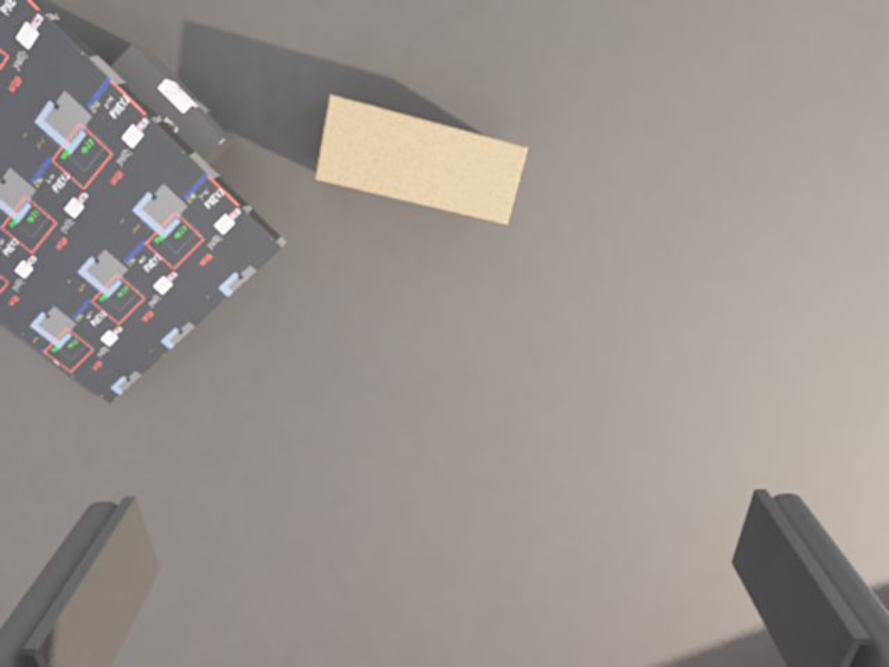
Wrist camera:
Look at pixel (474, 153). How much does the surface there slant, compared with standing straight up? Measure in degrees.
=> 90
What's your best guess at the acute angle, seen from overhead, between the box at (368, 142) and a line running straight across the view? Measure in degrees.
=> 14
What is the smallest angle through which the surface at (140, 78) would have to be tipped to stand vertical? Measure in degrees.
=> 90
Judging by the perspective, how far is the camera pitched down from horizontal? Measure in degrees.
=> 70
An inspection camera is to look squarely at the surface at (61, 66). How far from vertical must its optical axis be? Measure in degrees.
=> 20
